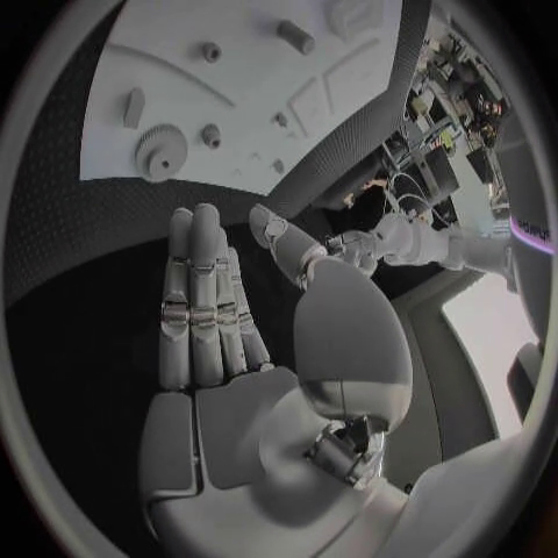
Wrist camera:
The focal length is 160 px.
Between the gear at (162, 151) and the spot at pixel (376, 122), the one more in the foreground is the gear at (162, 151).
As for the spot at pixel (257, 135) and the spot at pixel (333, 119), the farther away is the spot at pixel (333, 119).
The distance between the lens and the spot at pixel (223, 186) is 10.8 inches.
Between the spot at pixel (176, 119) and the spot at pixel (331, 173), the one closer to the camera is the spot at pixel (176, 119).
